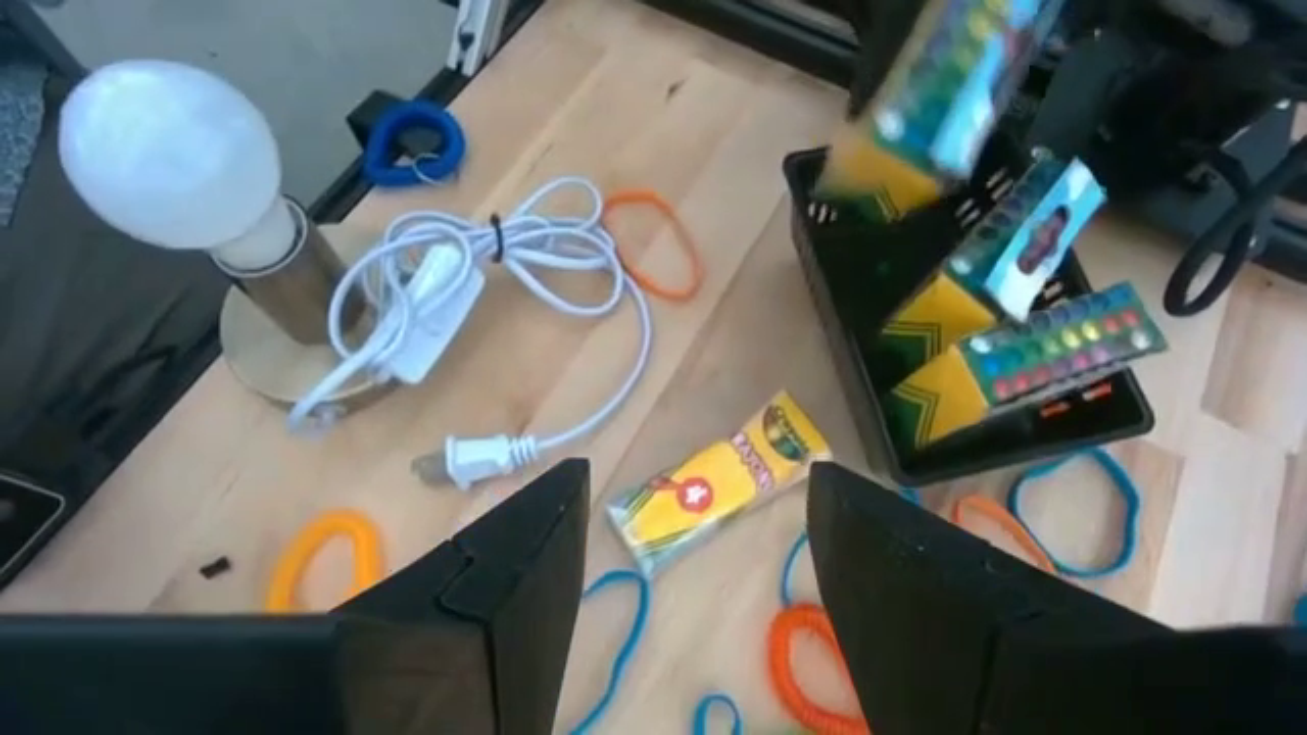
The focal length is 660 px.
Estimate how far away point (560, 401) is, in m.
0.32
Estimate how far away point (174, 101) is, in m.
0.20
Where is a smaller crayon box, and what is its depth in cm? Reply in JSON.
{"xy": [1032, 360], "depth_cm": 21.9}
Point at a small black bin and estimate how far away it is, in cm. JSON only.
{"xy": [868, 262], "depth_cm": 32.7}
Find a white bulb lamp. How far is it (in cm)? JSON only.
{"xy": [170, 160], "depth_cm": 19.7}
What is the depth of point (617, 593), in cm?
28.1
